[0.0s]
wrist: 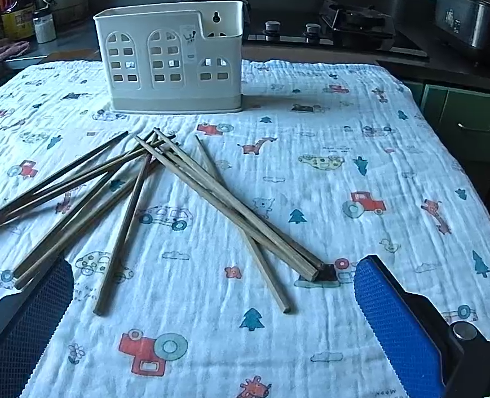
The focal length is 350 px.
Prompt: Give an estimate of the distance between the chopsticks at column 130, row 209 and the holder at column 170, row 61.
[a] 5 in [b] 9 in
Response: b

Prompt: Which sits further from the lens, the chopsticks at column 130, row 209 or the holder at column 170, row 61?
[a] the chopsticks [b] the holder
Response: b

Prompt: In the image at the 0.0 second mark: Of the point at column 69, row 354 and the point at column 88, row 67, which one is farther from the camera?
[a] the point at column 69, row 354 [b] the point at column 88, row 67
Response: b

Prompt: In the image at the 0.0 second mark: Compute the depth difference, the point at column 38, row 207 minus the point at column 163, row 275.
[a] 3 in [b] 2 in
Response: b

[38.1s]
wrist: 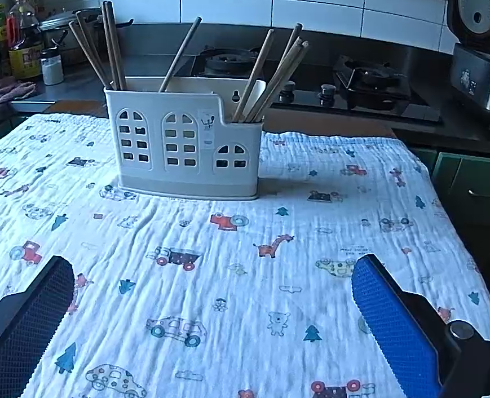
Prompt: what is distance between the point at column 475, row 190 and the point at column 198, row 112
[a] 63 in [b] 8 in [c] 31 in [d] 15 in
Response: c

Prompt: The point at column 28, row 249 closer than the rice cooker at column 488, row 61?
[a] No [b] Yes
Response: b

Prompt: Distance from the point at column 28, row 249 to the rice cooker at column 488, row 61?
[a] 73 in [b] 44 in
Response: b

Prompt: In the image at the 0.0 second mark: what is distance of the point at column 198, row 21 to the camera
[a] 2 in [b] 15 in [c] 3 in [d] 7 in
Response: b

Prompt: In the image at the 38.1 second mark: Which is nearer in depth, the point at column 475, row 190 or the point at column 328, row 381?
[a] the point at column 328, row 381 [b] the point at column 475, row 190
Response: a

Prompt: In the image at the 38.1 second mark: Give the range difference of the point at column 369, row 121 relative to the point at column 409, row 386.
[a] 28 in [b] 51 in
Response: a

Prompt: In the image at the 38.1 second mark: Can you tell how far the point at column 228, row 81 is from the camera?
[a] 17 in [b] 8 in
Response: a

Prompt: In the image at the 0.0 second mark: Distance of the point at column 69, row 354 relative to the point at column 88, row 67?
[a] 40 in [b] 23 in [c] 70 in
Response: b

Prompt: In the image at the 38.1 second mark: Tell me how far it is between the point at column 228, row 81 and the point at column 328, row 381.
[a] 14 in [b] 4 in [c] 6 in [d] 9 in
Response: a

